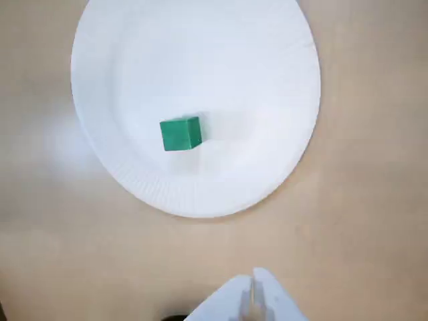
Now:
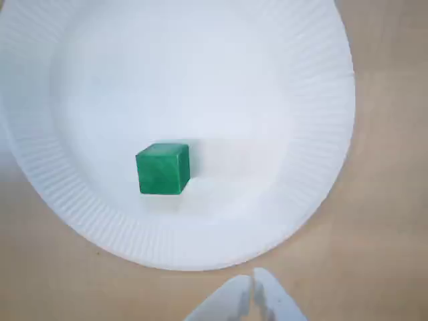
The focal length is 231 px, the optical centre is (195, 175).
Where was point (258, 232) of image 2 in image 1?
[255, 181]
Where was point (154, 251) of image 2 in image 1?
[177, 201]
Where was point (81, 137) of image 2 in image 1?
[125, 116]
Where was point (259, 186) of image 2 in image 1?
[253, 143]
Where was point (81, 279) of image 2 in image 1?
[127, 229]
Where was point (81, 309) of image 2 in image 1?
[127, 256]
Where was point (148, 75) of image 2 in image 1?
[166, 66]
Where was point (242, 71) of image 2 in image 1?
[231, 54]
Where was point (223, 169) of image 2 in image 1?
[224, 131]
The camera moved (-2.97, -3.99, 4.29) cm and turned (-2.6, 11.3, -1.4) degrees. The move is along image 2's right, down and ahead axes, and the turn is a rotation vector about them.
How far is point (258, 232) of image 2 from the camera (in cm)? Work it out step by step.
Match in image 1: (255, 181)
Lens distortion: small
With the camera's turn undone = (255, 181) rotated by (2.6, -11.3, 1.4) degrees = (208, 171)
Disparity in y = 171 − 232 = -61 px
Pixels from centre = 171 − 175 = -4 px
Depth = (focal length × move down − pixels from centre × move ahead) / disparity = (231 × (-3.99) − (-4) × 4.29) / (-61) = (-921.69 − (-17.16)) / (-61) = -904.53 / (-61) = 14.8 cm
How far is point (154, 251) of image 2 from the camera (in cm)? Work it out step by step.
Match in image 1: (177, 201)
Lens distortion: small
With the camera's turn undone = (177, 201) rotated by (2.6, -11.3, 1.4) degrees = (129, 190)
Disparity in y = 190 − 251 = -61 px
Pixels from centre = 190 − 175 = 15 px
Depth = (focal length × move down − pixels from centre × move ahead) / disparity = (231 × (-3.99) − 15 × 4.29) / (-61) = (-921.69 − 64.35) / (-61) = -986.04 / (-61) = 16.2 cm
